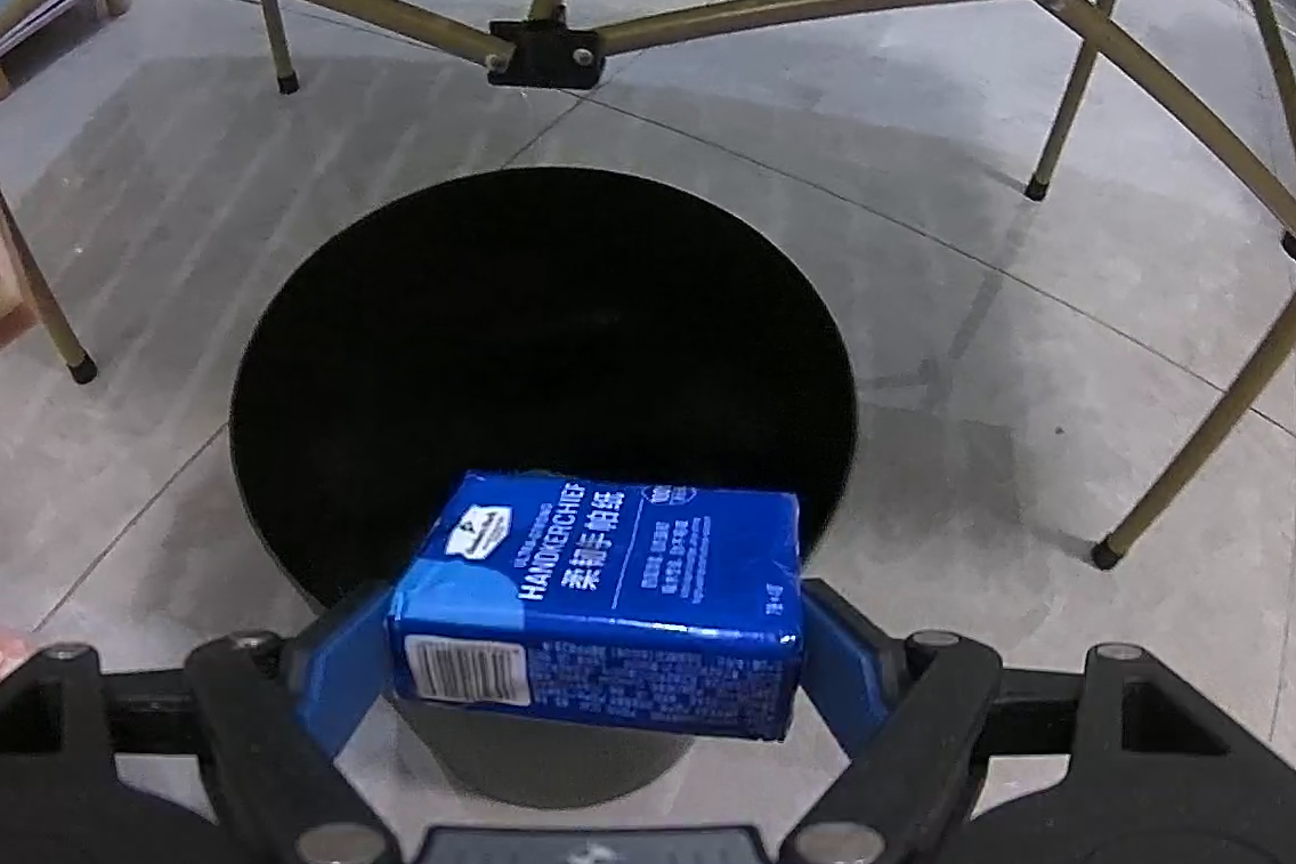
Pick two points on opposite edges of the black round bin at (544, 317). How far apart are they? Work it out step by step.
Physical span ≈ 21.6 cm
Edge pixels: (233, 407), (842, 341)
Apparent span = √((842 − 233)² + (407 − 341)²) = 613 px
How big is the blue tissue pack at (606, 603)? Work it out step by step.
Physical span ≈ 6.5 cm
Edge pixels: (396, 587), (800, 618)
Apparent span = √((800 − 396)² + (618 − 587)²) = 405 px
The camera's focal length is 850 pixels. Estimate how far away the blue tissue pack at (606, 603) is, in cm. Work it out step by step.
Distance from the camera = focal length × physical span / apparent span = 850 × 6.5 / 405 = 13.6 cm
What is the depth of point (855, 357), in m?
0.648
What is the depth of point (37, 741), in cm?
7.2
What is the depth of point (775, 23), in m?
0.313
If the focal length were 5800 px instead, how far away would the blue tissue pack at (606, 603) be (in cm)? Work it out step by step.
Distance from the camera = focal length × physical span / apparent span = 5800 × 6.5 / 405 = 93.1 cm
